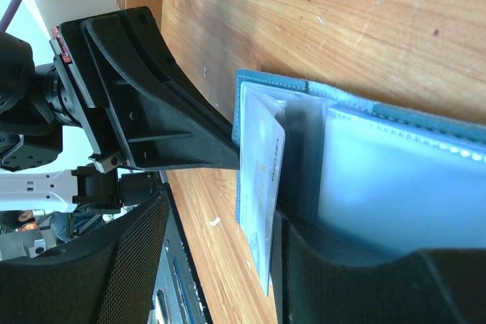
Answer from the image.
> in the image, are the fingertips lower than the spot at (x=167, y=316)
No.
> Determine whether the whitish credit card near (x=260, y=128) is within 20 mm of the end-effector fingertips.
No.
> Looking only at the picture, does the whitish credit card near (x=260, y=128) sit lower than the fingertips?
No.
